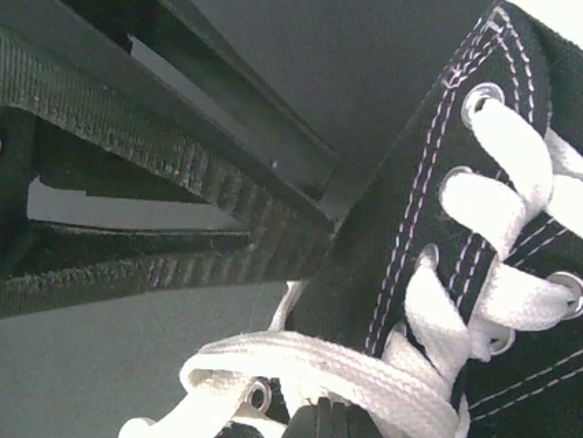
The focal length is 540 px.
Taking the surface at (x=358, y=411) as the reference, the surface at (x=155, y=261) is farther away by 2 cm.
The distance between the lens and the surface at (x=423, y=368) is 9 cm.
The range from the camera to the surface at (x=189, y=2) is 13 cm.
Judging by eye, the surface at (x=548, y=408) is 10 cm from the camera.
Looking at the surface at (x=342, y=387) and the surface at (x=343, y=48), the camera sits closer to the surface at (x=342, y=387).
Taking depth into account, the surface at (x=342, y=387) and the surface at (x=548, y=408) are 4 cm apart.
